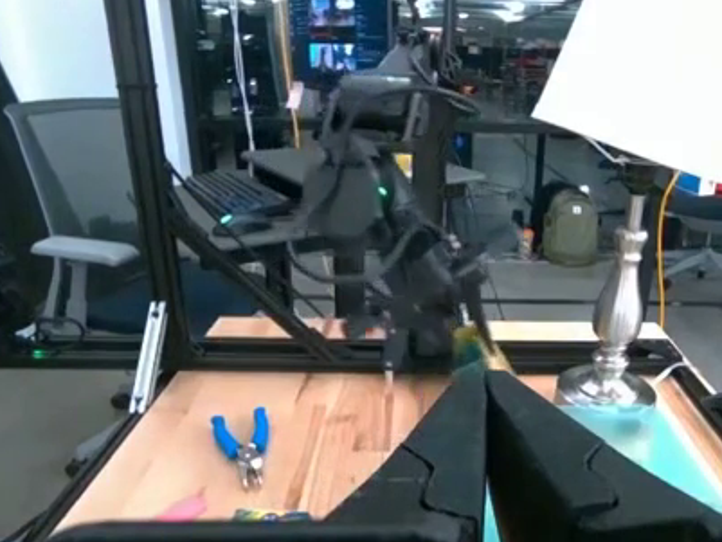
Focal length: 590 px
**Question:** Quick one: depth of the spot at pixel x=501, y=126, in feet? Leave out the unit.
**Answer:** 9.7

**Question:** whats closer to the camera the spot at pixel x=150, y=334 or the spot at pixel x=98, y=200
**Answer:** spot at pixel x=150, y=334

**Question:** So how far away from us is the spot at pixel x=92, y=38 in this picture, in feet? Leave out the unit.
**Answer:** 9.3

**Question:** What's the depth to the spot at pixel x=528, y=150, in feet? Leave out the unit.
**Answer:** 11.7

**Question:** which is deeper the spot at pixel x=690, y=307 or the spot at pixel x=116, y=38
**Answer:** spot at pixel x=690, y=307

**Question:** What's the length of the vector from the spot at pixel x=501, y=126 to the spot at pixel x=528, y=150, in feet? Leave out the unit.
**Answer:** 2.3

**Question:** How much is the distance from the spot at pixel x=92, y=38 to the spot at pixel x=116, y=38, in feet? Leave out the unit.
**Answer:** 8.0

